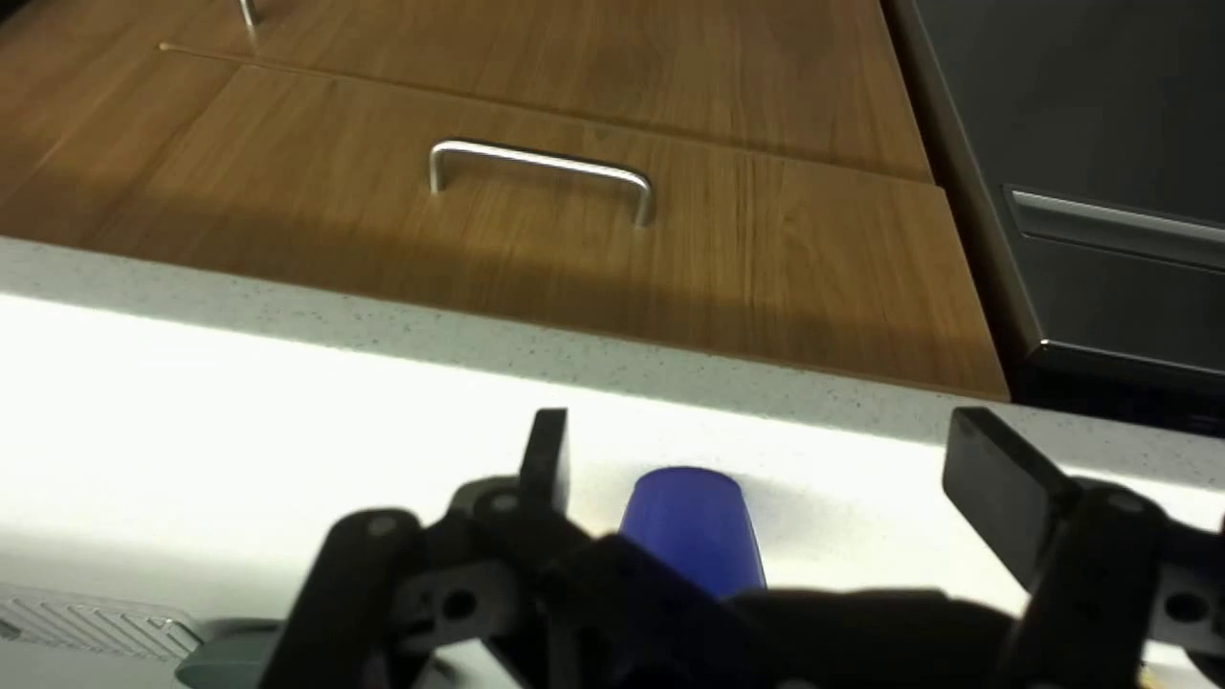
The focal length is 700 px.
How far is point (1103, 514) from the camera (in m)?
0.111
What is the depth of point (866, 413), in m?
0.283
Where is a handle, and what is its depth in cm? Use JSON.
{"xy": [453, 144], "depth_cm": 33.2}
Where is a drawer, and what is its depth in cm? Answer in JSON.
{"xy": [792, 261], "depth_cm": 35.6}
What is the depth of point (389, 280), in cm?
30.2
